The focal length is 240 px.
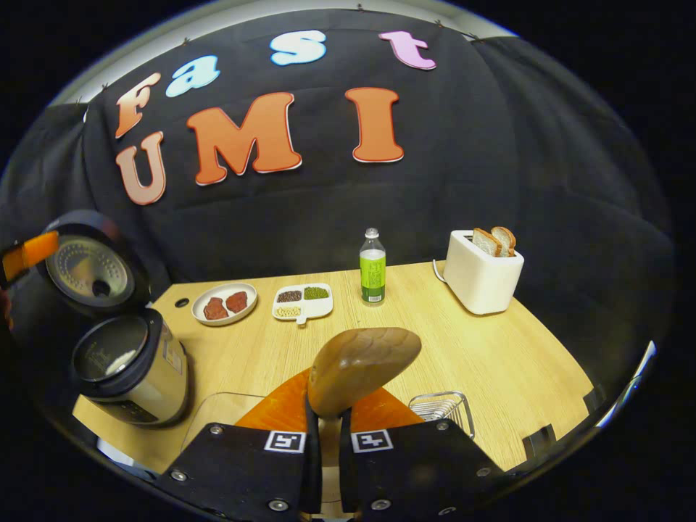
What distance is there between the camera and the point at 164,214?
1.983 feet

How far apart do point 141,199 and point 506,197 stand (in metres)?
1.356

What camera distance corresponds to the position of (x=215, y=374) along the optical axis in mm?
364

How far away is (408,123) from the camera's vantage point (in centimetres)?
61.1

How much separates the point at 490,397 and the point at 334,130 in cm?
82.5

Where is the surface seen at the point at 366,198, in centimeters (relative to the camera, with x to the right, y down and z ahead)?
(6.1, -22.4, 71.3)

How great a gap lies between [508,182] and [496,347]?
72.1cm

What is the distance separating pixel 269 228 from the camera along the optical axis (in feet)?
2.370

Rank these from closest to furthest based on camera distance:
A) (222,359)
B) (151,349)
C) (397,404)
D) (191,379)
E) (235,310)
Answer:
(397,404)
(151,349)
(191,379)
(222,359)
(235,310)

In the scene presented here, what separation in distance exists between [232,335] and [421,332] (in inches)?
17.32

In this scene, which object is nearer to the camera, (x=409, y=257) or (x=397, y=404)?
(x=397, y=404)

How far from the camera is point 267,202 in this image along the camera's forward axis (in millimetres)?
683

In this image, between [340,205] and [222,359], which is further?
[340,205]

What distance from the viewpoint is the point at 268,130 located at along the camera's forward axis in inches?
22.23

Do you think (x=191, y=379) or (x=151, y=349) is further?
(x=191, y=379)

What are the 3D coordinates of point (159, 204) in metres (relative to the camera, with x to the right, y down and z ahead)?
(-0.639, -0.228, 0.582)

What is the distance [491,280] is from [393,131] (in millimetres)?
563

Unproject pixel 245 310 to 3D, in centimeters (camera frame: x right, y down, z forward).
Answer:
(-26.4, 14.6, 55.0)

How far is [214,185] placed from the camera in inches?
24.12

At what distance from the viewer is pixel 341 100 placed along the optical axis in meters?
0.558

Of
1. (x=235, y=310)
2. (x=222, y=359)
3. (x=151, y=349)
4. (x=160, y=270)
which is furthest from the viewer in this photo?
(x=160, y=270)

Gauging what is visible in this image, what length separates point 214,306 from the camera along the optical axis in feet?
1.912

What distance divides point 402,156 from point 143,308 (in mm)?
827
